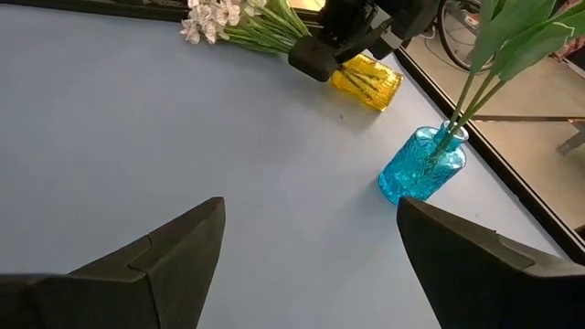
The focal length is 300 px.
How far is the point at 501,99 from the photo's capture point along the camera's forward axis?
2.663 metres

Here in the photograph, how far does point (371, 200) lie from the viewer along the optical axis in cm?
35.6

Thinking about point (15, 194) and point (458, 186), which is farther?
point (458, 186)

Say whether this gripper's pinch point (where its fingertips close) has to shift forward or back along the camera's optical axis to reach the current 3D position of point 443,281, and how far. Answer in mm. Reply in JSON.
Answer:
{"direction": "back", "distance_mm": 26}

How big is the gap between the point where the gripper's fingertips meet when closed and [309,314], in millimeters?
184

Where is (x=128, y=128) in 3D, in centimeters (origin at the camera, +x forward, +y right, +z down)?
(32.4, -17.7, -3.7)

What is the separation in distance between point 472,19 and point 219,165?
3436mm

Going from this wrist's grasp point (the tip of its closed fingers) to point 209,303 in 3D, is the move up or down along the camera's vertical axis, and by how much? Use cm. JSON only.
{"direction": "down", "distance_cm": 9.5}

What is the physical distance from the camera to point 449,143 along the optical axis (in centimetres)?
30.4

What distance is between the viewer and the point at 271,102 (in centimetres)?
42.0

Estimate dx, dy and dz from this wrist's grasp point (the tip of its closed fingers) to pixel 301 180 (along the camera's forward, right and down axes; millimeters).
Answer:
(236, 1, 3)

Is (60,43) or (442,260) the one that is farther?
(60,43)

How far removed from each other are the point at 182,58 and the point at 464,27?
3.508 m

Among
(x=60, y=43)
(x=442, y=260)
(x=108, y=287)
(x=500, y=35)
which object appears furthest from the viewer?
(x=60, y=43)

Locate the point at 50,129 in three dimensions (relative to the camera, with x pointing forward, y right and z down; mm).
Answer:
(296, -241, -33)

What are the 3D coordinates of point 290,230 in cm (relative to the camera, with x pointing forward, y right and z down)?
(30.0, -0.1, 6.9)

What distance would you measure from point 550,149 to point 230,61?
283.5cm

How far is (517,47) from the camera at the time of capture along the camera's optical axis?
0.639 ft

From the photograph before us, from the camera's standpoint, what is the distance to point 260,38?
46.9 centimetres

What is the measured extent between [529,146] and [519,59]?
2.662 metres

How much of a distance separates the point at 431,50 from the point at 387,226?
3123 millimetres

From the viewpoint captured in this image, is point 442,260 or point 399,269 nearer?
point 442,260

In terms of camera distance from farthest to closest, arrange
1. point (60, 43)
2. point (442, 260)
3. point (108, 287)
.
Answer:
point (60, 43), point (442, 260), point (108, 287)

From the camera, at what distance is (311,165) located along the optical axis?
1.197ft

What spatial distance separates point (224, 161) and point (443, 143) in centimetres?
23.4

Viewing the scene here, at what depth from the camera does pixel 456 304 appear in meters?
0.078

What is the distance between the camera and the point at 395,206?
36.2 cm
